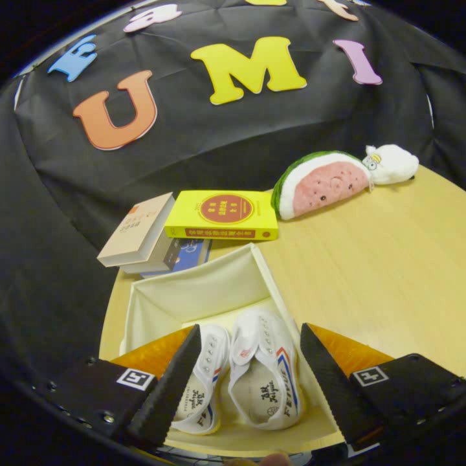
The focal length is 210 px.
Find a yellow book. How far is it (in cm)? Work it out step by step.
Location: (212, 214)
Edges: (170, 213), (276, 216)
Size in pixels = √((276 − 170)² + (216 − 213)²) = 106 px
Real size ≈ 26.7 cm
Distance from the camera = focal length × real size ÷ size in pixels = 210 × 26.7 ÷ 106 = 52.9 cm
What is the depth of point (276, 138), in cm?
67.6
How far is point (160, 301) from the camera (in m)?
0.292
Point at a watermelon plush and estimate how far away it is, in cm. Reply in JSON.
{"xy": [324, 178], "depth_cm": 48.2}
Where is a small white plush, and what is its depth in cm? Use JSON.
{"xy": [391, 162], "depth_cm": 49.0}
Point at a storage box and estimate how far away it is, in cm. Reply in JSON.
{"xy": [200, 295], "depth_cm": 29.6}
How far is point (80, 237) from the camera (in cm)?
71.4
